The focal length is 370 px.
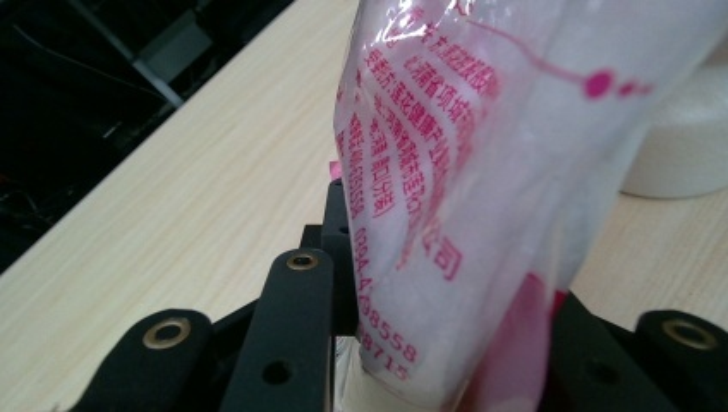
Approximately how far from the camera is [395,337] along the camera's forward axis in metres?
0.068

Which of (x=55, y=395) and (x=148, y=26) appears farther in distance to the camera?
(x=148, y=26)

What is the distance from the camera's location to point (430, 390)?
0.065 metres

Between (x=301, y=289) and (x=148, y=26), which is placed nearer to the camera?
(x=301, y=289)

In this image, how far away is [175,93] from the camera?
1.495m

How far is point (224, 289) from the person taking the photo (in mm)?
243

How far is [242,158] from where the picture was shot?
0.314m

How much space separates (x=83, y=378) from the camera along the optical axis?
250 millimetres

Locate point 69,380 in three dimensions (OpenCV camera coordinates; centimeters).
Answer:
(-20.3, 12.0, 25.5)

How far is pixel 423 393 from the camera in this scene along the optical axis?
66 millimetres

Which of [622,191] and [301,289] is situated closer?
[301,289]

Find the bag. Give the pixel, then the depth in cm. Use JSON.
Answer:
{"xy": [481, 172], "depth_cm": 6.0}

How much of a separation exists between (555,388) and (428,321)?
2.1cm

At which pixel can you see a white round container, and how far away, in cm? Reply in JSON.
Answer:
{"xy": [687, 146], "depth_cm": 13.8}

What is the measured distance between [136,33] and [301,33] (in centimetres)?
136.5

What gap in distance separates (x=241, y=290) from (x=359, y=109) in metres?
0.175

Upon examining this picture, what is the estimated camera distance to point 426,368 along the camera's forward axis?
2.55 inches

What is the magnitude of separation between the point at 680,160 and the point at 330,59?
0.280 m

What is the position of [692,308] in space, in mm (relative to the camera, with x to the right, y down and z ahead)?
(126, 39, 142)
